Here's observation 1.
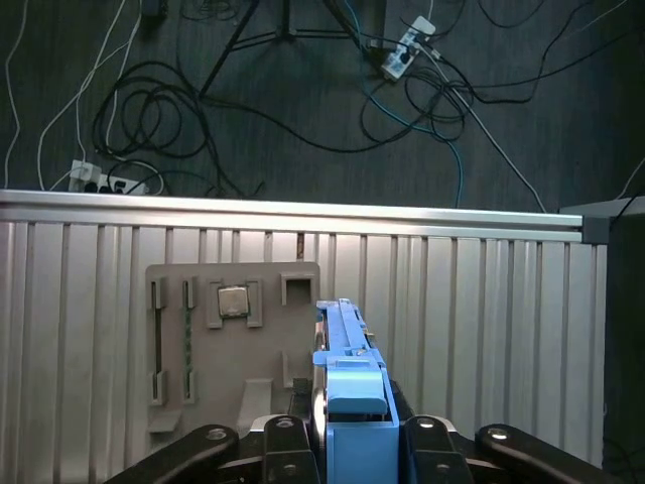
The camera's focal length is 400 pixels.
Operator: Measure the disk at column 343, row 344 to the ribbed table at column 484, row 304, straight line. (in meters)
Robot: 0.425
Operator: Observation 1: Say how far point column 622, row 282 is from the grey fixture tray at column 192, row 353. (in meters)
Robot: 1.641
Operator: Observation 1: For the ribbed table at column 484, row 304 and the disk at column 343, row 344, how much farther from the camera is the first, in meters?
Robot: 0.370
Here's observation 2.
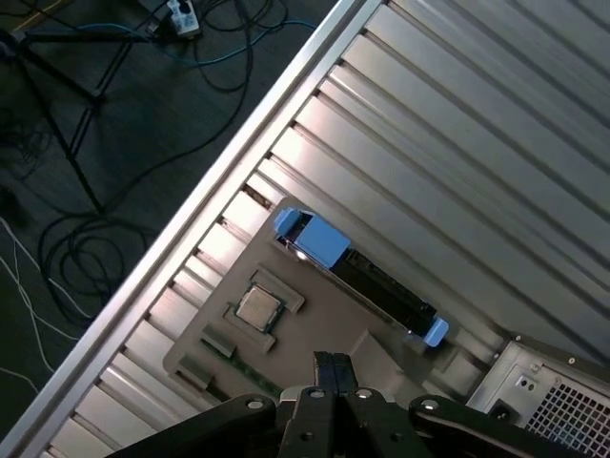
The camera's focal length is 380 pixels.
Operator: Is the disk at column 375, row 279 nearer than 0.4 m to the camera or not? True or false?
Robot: True.
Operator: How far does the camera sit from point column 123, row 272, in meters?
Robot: 1.200
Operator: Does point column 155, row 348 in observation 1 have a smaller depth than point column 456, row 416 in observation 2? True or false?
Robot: False.
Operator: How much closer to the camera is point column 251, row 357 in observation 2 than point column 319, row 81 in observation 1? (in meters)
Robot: 1.000
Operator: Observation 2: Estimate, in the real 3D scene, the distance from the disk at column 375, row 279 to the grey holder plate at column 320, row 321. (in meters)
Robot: 0.159
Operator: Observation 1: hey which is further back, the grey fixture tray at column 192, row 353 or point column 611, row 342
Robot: point column 611, row 342
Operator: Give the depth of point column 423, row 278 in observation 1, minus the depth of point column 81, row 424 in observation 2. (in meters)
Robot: 0.148
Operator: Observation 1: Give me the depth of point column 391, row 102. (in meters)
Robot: 1.390
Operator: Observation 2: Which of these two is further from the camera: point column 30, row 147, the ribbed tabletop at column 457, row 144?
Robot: point column 30, row 147
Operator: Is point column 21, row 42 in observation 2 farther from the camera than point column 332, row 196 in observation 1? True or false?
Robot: False.
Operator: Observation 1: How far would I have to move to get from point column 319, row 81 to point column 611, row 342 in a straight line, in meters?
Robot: 1.438
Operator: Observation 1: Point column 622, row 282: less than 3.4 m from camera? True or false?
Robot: True.
